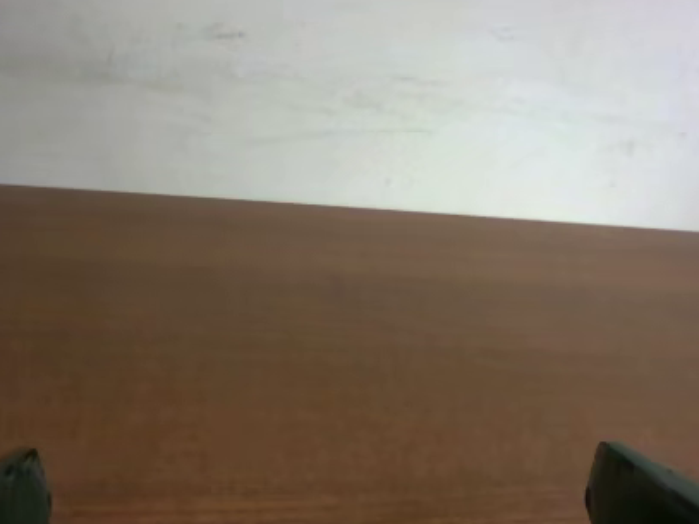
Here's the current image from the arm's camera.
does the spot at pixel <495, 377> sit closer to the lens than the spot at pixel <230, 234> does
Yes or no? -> Yes.
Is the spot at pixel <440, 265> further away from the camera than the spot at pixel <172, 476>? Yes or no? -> Yes.
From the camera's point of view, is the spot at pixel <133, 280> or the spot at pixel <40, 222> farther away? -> The spot at pixel <40, 222>.
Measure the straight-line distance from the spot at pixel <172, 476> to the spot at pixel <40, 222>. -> 340 mm.
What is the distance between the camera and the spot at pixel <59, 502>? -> 266 mm.
